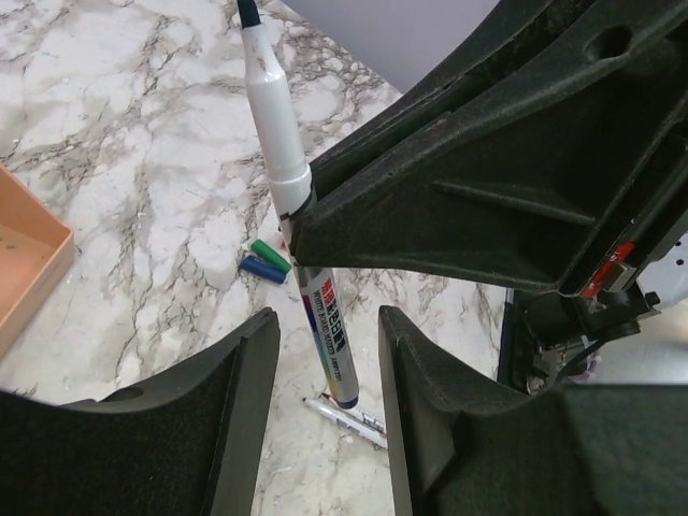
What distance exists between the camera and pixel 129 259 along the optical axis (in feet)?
1.091

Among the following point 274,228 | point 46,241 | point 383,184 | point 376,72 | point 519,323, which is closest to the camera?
point 383,184

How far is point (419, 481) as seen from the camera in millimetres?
71

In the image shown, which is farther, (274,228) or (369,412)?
(274,228)

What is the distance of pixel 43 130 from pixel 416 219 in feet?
1.222

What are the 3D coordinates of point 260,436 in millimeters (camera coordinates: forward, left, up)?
(116, 24, -48)

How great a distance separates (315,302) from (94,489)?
0.072 metres

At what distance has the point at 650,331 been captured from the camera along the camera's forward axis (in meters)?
0.685

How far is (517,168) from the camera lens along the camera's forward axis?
10.7cm

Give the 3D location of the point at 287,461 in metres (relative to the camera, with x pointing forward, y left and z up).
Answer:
(0.325, 0.047, -0.153)

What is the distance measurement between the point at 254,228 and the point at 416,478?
35.1 cm

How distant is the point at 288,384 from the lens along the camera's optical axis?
1.156 feet

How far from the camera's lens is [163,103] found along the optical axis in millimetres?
413

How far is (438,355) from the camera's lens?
9.9 centimetres

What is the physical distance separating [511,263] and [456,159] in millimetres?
40

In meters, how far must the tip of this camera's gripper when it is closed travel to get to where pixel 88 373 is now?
0.227

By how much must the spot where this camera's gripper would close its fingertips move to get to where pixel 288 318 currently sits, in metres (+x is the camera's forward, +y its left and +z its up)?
(0.229, 0.046, -0.031)

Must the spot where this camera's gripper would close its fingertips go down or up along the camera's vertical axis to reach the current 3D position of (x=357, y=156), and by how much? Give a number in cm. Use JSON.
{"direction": "up", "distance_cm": 4.4}

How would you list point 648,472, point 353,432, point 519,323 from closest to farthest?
1. point 648,472
2. point 353,432
3. point 519,323

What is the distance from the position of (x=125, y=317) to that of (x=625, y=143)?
32.3 cm

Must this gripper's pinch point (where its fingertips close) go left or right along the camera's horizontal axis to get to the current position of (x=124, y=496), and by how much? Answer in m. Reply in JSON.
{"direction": "left", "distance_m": 0.020}

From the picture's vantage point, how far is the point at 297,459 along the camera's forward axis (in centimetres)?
33.0

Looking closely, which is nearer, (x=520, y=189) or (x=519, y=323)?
(x=520, y=189)

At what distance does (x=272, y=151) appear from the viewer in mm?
85

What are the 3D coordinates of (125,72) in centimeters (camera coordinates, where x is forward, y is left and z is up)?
(40.6, 21.7, 18.6)

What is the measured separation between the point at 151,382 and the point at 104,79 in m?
0.413

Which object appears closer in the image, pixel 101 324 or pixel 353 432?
pixel 101 324
